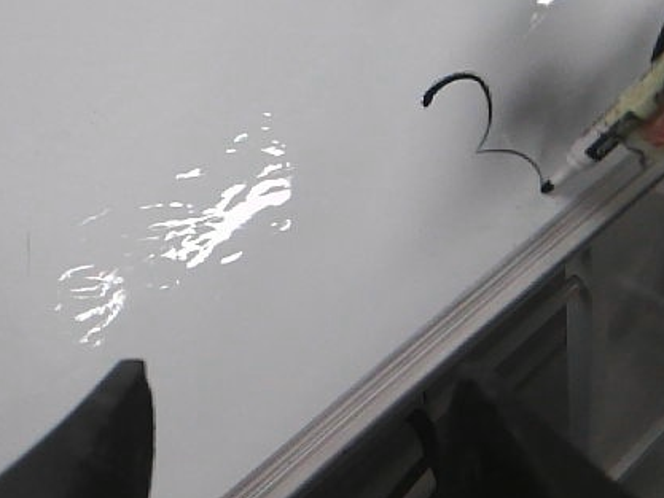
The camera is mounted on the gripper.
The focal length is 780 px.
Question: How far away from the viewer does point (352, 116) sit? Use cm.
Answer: 34.6 centimetres

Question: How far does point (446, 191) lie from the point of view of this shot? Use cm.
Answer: 36.3 centimetres

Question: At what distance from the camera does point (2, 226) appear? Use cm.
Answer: 29.4 centimetres

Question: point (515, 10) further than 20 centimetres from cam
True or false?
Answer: true

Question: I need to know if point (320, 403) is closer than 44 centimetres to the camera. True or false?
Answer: true

